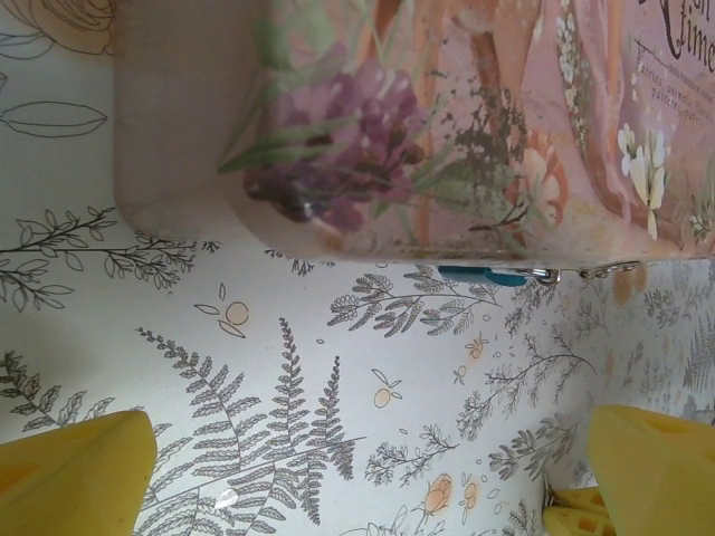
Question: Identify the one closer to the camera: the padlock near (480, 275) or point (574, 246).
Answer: point (574, 246)

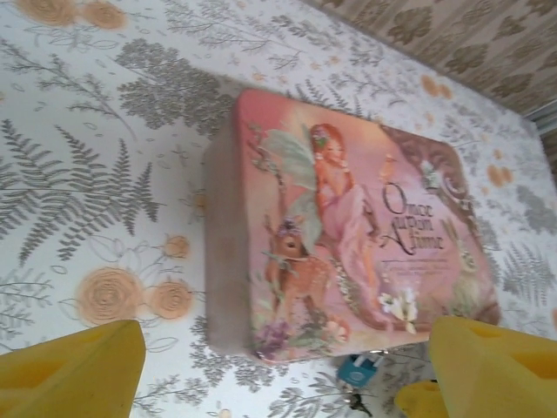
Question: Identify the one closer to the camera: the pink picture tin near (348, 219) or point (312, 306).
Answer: point (312, 306)

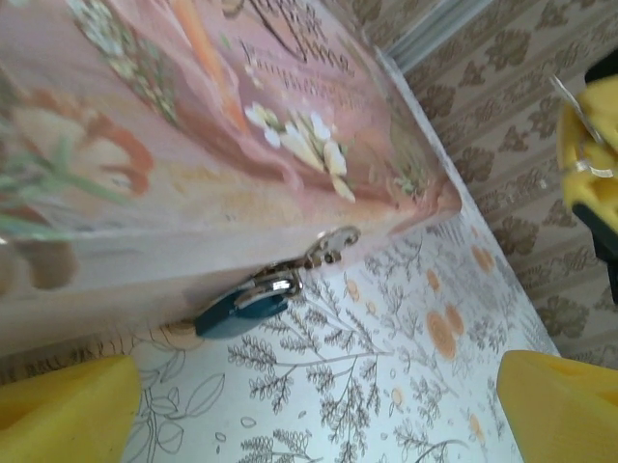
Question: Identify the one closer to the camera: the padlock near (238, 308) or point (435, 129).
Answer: the padlock near (238, 308)

